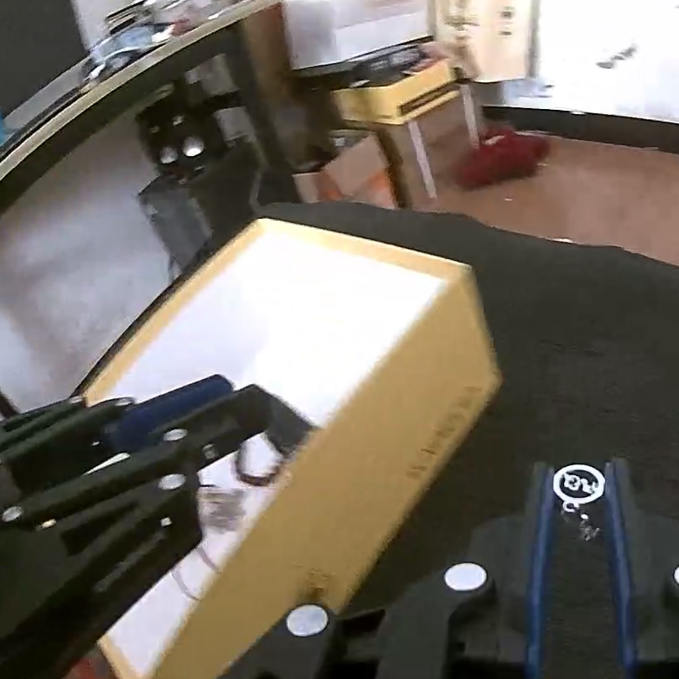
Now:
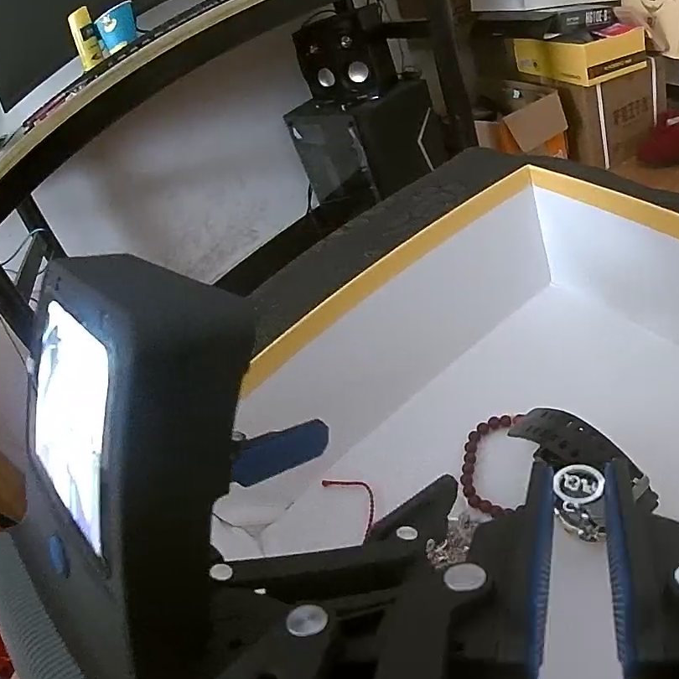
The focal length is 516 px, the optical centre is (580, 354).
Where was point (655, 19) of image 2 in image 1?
[465, 48]
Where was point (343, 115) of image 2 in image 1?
[183, 188]
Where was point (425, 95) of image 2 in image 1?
[253, 158]
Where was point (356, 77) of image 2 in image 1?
[191, 151]
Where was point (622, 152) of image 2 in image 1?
[443, 180]
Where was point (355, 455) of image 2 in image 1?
hidden
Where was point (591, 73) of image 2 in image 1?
[402, 111]
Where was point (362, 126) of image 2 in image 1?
[200, 197]
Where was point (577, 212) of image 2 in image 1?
[296, 248]
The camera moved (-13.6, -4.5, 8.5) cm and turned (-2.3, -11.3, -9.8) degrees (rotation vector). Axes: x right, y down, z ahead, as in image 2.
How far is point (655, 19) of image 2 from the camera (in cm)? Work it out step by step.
Match in image 1: (465, 48)
Lens distortion: too large to triangulate
Depth by eye ≈ 123.9 cm
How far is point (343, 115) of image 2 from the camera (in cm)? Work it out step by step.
Match in image 1: (183, 188)
Lens distortion: too large to triangulate
Depth by eye ≈ 87.1 cm
